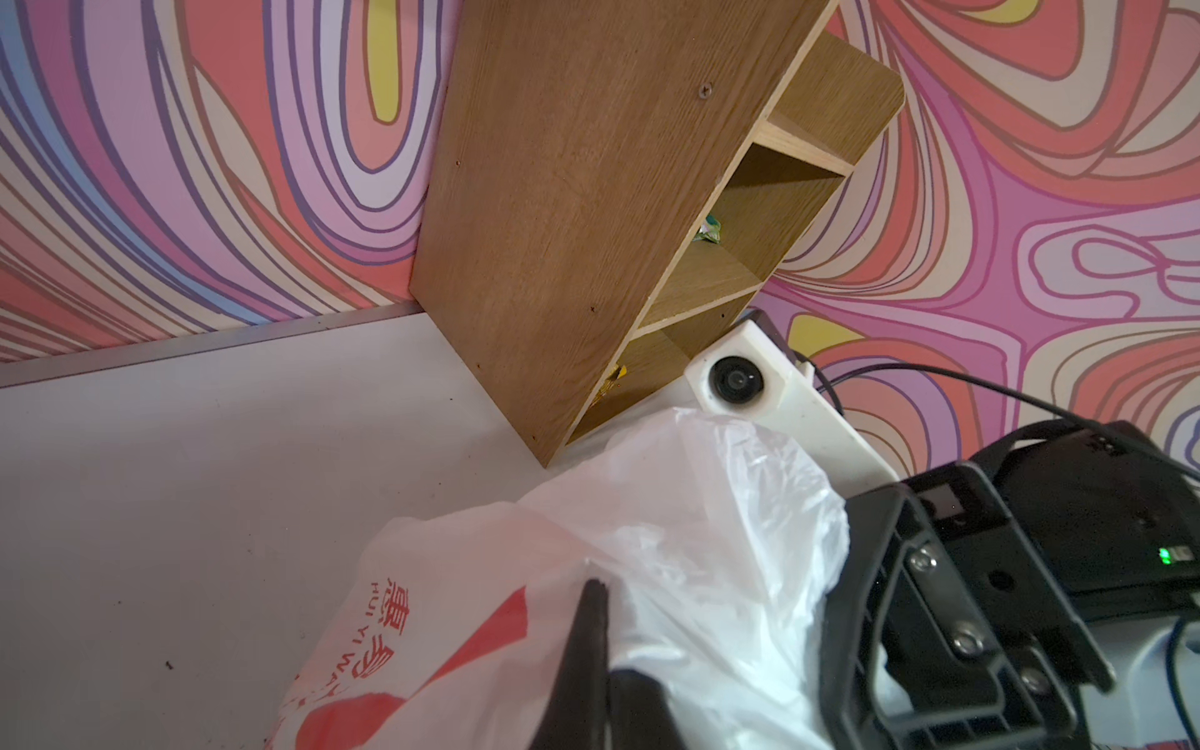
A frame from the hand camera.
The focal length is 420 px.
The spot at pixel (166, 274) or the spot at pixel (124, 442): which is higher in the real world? The spot at pixel (166, 274) is higher.
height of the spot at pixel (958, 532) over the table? It's 26.9 cm up.
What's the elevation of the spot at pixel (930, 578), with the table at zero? Its height is 26.4 cm.
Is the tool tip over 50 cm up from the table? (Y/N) N
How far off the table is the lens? The camera is at 33.5 cm.
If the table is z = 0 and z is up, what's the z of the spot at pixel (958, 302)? Its height is 26.9 cm.
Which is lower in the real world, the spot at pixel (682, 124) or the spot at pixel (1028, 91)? The spot at pixel (682, 124) is lower.
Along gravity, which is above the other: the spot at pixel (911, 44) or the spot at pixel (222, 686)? It's the spot at pixel (911, 44).
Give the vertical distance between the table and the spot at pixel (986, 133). Its height is 40.8 cm.
